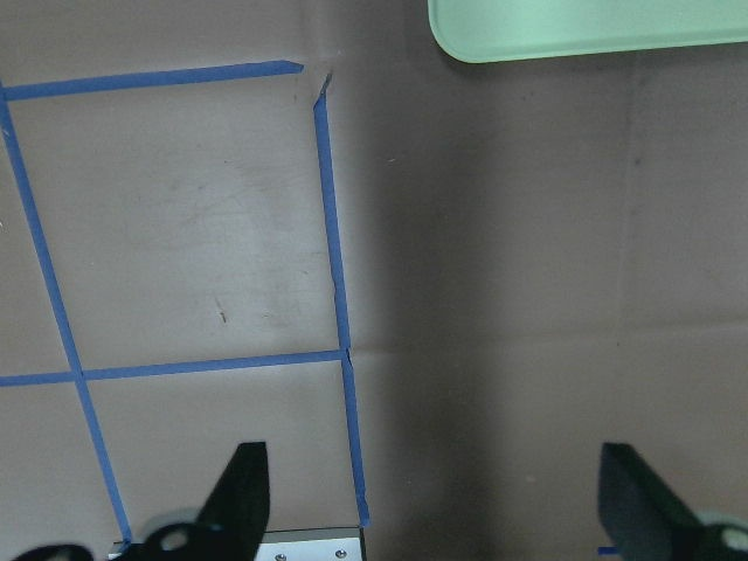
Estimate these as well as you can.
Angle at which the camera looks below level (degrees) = 70
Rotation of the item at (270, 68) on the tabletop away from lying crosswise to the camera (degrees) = 5
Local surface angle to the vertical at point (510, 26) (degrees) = 90
